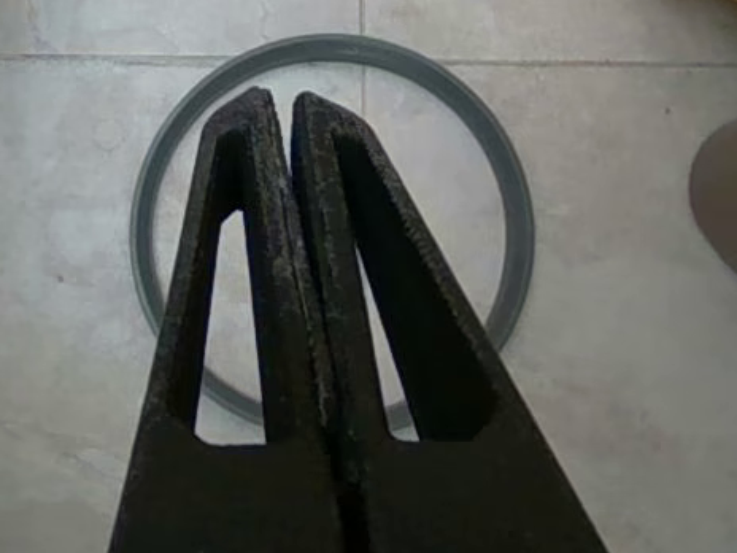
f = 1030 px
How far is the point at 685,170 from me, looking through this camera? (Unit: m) around 0.71 metres
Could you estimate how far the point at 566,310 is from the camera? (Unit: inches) around 27 inches
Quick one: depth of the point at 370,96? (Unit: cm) around 68 centimetres
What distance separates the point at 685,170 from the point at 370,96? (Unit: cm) around 21 centimetres
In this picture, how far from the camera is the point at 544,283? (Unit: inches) around 27 inches
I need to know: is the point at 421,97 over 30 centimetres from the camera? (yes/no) yes
